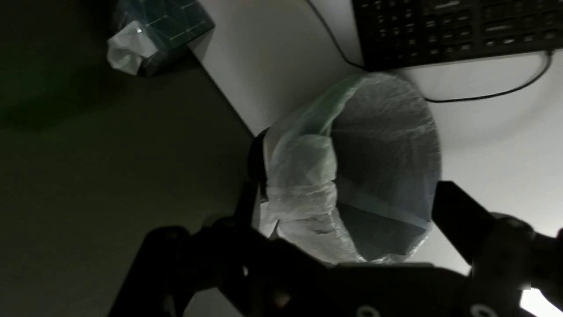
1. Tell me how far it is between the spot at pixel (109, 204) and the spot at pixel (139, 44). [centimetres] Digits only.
29.6
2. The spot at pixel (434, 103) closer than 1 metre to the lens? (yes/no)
yes
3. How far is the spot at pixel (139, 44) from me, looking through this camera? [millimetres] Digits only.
587
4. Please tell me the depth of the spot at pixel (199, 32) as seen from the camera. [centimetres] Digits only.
63.2
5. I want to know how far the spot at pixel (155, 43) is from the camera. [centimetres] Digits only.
58.3
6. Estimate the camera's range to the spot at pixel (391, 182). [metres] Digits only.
0.593
